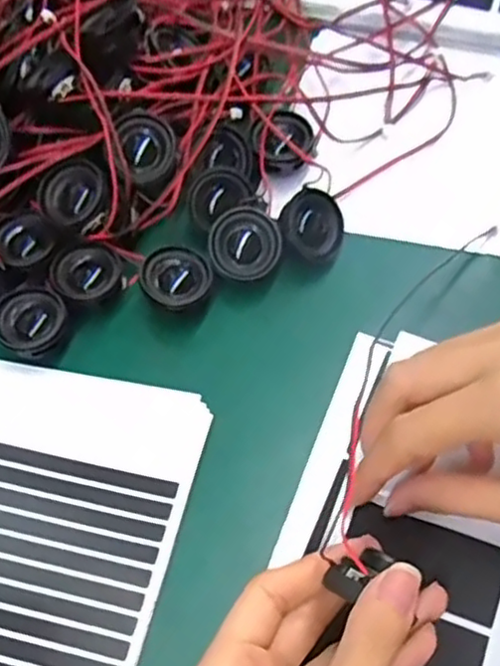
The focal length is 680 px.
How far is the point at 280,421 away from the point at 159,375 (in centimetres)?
5.5

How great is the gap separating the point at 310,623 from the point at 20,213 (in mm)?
219

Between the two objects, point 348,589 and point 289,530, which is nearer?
point 348,589

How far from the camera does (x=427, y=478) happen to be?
0.236m

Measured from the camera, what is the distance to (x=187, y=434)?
0.886 ft

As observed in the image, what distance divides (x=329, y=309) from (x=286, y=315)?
0.064ft

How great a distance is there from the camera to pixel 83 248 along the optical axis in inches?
12.19

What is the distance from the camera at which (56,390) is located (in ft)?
0.935

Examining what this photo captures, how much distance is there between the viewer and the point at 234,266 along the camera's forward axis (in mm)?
308

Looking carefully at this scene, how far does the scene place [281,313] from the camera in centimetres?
30.5

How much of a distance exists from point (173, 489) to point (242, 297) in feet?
0.308

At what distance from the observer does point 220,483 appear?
261 mm

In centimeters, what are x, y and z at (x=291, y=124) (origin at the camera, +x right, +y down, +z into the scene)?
(1.9, -9.1, 34.6)

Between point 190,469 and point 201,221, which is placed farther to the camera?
point 201,221

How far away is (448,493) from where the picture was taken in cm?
23.0

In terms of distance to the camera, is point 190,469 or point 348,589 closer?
point 348,589

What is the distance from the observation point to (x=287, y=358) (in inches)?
11.64

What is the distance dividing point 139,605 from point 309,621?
64mm

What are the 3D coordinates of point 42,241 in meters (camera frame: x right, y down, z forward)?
(-0.092, -0.037, 0.315)

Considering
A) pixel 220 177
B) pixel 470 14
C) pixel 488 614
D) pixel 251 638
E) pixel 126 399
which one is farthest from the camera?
pixel 470 14

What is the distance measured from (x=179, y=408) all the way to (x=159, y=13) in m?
0.180

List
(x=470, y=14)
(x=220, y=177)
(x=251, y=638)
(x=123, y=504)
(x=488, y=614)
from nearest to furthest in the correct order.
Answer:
1. (x=251, y=638)
2. (x=488, y=614)
3. (x=123, y=504)
4. (x=220, y=177)
5. (x=470, y=14)

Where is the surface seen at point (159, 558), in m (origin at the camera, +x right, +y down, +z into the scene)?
(-0.034, 0.085, 0.240)
